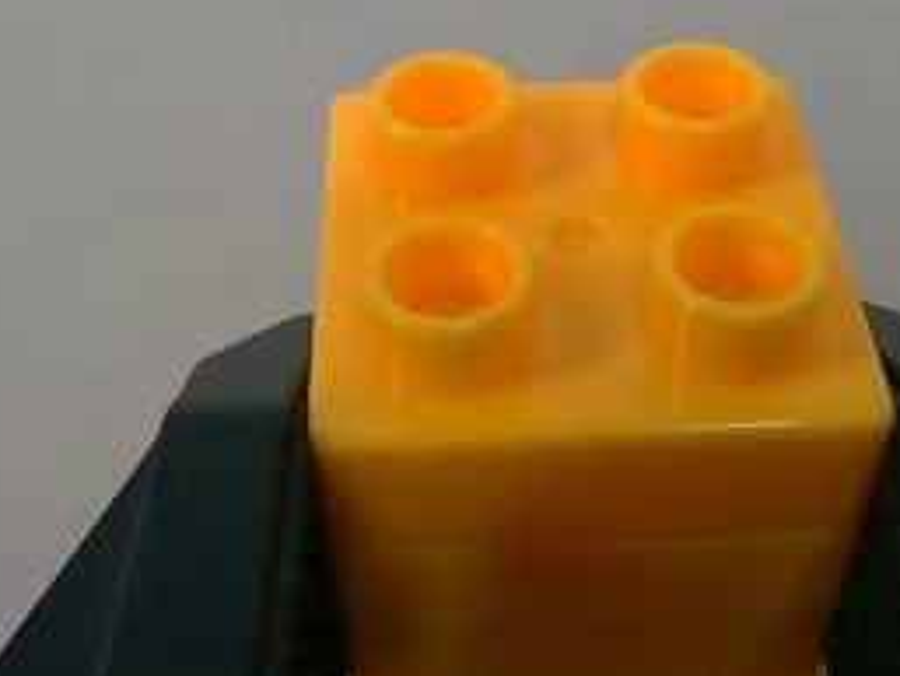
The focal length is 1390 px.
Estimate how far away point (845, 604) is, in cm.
8.3
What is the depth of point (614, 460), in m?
0.073
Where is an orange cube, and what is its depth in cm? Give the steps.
Location: (600, 404)
Edges: (309, 418), (887, 401)
Apparent size = √((887 - 309)² + (418 - 401)²) = 578 px
Real size ≈ 3.1 cm
Depth = focal length × real size / apparent size = 1390 × 3.1 / 578 = 7.5 cm
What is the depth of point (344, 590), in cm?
8.1
